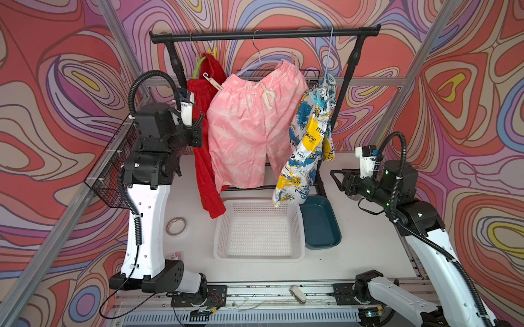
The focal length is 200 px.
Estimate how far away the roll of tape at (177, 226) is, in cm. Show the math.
Edges: (170, 233), (184, 219)
Physical span ≈ 8.8 cm
Span in the image = √((184 - 170)² + (233 - 219)²) = 20 px
Distance from the camera = focal length · physical span / span in the image = 200 · 8.8 / 20 = 88.0 cm
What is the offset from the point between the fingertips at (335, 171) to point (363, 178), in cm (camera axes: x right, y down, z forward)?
4.3, 2.1, -9.9
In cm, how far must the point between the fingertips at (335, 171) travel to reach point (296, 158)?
14.7
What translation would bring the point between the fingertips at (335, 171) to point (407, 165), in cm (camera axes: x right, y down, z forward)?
9.8, -1.2, -19.5
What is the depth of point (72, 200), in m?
0.584
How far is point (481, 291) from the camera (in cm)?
61.5
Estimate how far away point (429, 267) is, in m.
0.390
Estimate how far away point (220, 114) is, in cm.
63.5
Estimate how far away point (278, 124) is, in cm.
81.3
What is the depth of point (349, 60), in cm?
65.3
